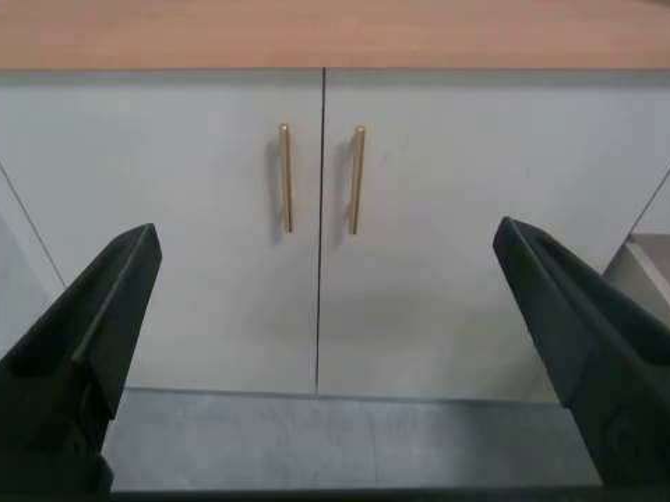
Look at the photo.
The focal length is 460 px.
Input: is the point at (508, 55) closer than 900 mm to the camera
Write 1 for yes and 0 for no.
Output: 1
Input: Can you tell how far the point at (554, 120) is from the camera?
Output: Approximately 481 mm
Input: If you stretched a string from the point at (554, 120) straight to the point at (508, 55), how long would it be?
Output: Approximately 99 mm
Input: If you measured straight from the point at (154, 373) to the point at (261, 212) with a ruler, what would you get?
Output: Approximately 452 mm
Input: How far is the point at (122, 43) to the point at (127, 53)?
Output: Approximately 24 mm
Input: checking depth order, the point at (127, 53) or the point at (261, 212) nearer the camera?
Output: The point at (127, 53)
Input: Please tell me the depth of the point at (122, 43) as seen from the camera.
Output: Approximately 426 mm
